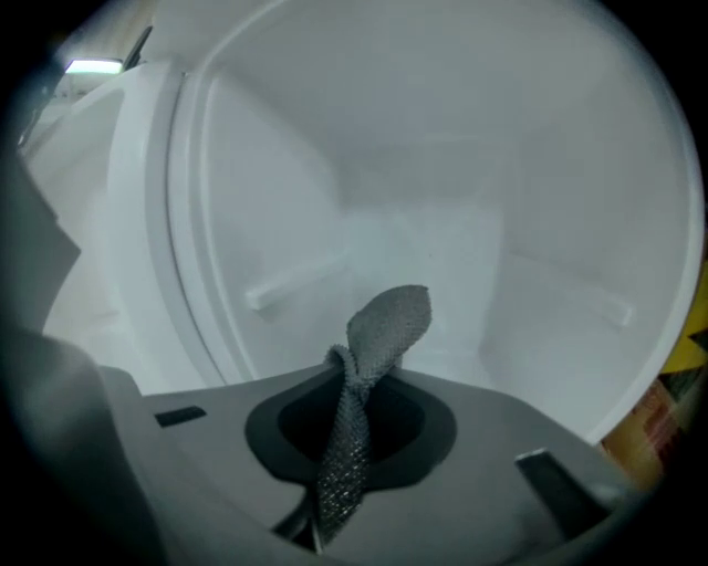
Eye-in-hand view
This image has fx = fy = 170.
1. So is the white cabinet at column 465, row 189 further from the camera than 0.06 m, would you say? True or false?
true
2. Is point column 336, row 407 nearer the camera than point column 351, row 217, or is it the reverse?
point column 336, row 407
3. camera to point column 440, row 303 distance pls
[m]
approximately 0.194 m
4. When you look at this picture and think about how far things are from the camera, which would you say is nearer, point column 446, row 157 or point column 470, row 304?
point column 446, row 157
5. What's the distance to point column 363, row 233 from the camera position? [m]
approximately 0.196 m
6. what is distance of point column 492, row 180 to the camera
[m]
approximately 0.135 m
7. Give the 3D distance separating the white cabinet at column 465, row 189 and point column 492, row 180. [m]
approximately 0.035 m
